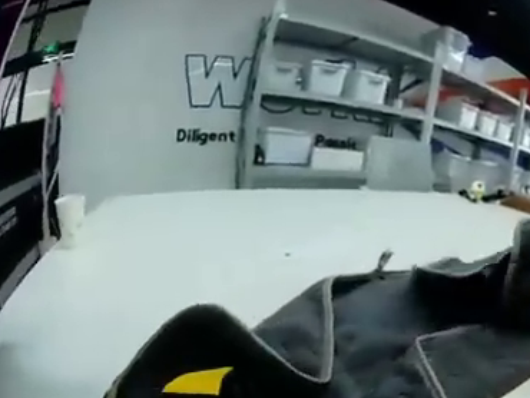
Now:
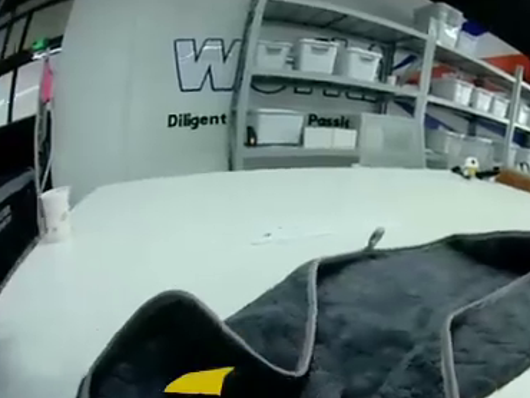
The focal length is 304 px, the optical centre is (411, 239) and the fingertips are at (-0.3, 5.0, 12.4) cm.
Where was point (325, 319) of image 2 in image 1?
[337, 333]
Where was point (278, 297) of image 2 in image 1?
[296, 310]
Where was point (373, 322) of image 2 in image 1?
[385, 337]
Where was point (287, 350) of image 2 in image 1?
[309, 358]
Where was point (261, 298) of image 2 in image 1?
[280, 311]
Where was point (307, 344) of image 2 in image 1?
[327, 354]
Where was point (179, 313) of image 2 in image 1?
[211, 323]
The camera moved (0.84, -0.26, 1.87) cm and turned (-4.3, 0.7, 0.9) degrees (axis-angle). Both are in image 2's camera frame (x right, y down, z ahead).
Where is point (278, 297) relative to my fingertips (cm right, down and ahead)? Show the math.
Match in image 1: (296, 310)
Lens distortion: too large to triangulate
Depth ~ 25.2 cm
Right of the camera ~ -12.0 cm
Down from the camera ~ 5.2 cm
From the fingertips = (right, down, depth) - fingertips = (-12.0, 5.2, 25.2) - (-0.3, 5.0, 12.4) = (-11.7, 0.2, 12.8) cm
Would closing now pinch that exact spot? no
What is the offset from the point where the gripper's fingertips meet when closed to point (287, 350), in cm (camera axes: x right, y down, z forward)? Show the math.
Match in image 1: (309, 358)
Lens distortion: too large to triangulate
Depth ~ 19.6 cm
Right of the camera ~ -9.0 cm
Down from the camera ~ 8.0 cm
From the fingertips = (right, down, depth) - fingertips = (-9.0, 8.0, 19.6) - (-0.3, 5.0, 12.4) = (-8.7, 3.0, 7.2) cm
Would closing now pinch that exact spot? no
